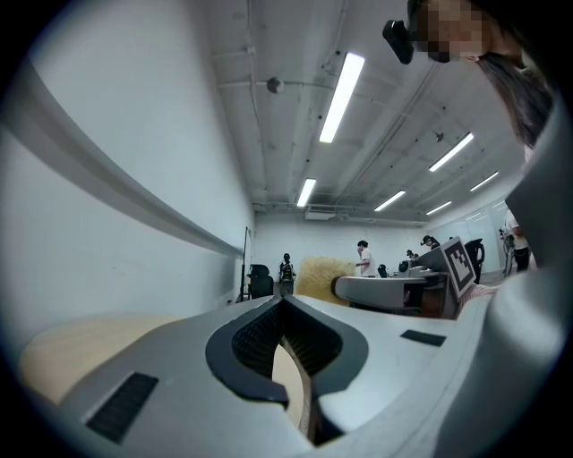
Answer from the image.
Between the sponge at (320, 275) and the spot at (346, 161), the greater distance from the camera belongs to the spot at (346, 161).
Relative to the camera, the spot at (239, 159) sits at a depth of 2.31 m.
Of the spot at (295, 182) and the spot at (286, 241), the one sitting further away is the spot at (286, 241).
Along the camera's viewing axis, the spot at (252, 278) is 1.76 m out.
